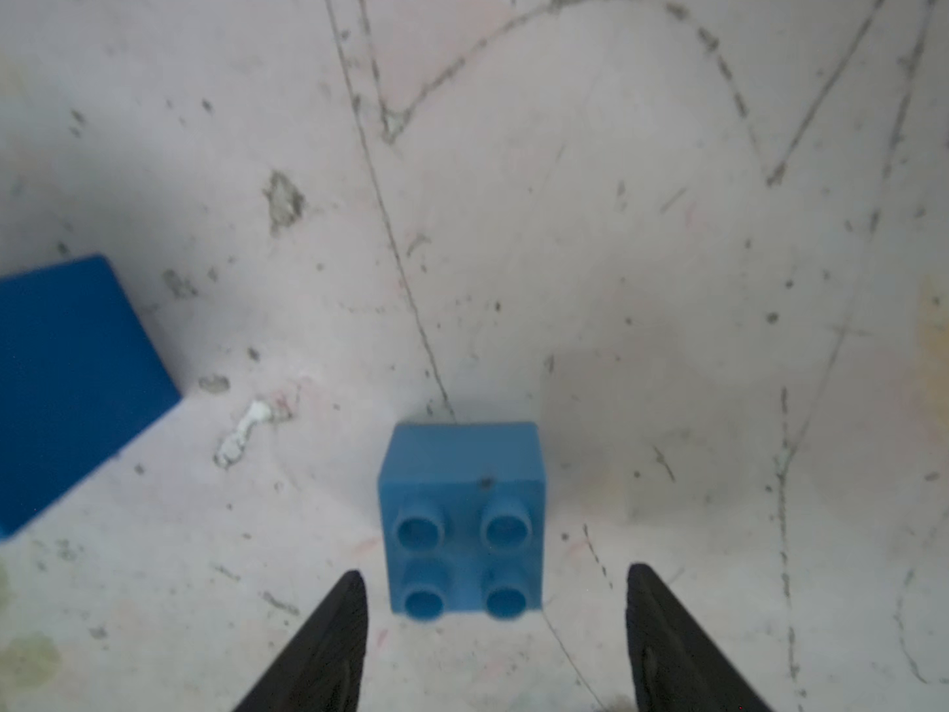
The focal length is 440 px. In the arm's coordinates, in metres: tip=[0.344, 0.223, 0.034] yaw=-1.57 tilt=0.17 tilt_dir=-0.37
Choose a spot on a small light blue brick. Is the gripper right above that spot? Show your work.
Small light blue brick: pixel (462, 504)
Where the gripper would land: (495, 596)
Error right in the picture: about -0.006 m
Error up in the picture: about 0.026 m
Picture right, in the arm's axes = (cos(yaw), sin(yaw)) = (cos(-1.57), sin(-1.57)) = (0.001, -1.000)
Picture up, in the arm's axes = (-sin(yaw), cos(yaw)) = (1.000, 0.001)
Move = error right * picture right + error up * picture up = -0.006 * (0.001, -1.000) + 0.026 * (1.000, 0.001) = (0.026, 0.006) m
New position = tip + move = (0.344, 0.223) + (0.026, 0.006) = (0.370, 0.229) m
Length of the move = sqrt(0.026^2 + 0.006^2) = 0.027 m
Lined up (within 0.02 m)? 0.027 >= 0.02, so no
